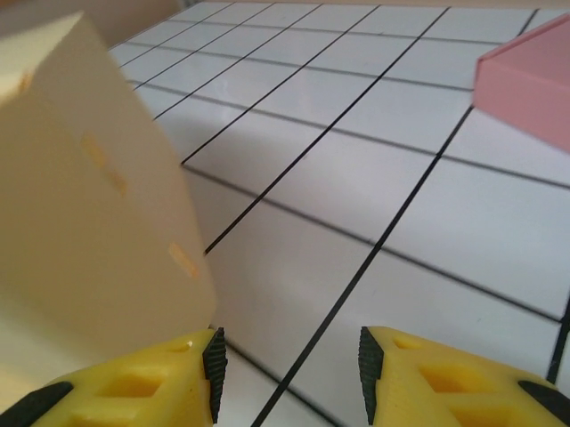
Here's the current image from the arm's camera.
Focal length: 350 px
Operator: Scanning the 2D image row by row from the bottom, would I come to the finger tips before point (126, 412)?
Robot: No.
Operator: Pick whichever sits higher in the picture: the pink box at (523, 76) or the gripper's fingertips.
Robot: In the picture, the pink box at (523, 76) appears higher than the gripper's fingertips.
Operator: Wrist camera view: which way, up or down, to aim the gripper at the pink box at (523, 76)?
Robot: Up, in the image.
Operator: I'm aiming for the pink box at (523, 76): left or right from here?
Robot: Easy: right.
